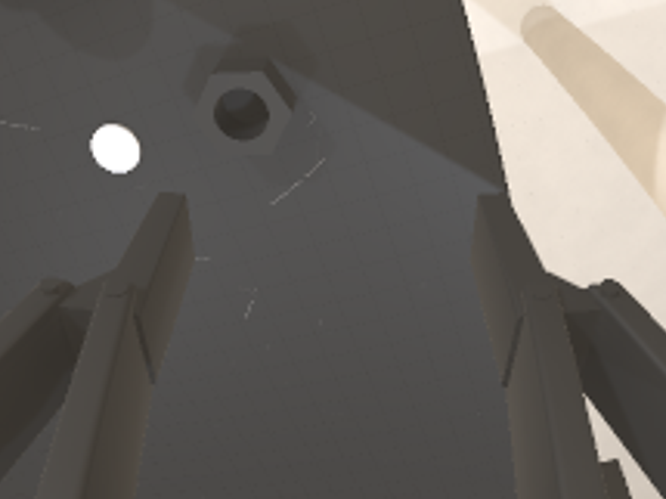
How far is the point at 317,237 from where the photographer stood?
329 mm

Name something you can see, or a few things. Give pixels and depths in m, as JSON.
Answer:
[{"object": "coin", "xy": [116, 147], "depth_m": 0.302}]

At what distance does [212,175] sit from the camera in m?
0.311

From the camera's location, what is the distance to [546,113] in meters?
1.263

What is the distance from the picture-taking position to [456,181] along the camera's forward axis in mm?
308

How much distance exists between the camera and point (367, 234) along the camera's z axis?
32.6cm

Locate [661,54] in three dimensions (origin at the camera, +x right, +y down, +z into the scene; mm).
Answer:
(685, -376, 1179)

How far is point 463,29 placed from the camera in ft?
0.872

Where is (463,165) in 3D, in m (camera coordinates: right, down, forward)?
(0.062, -0.039, 0.303)

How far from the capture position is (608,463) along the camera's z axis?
1900 mm

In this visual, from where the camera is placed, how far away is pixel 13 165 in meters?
0.314
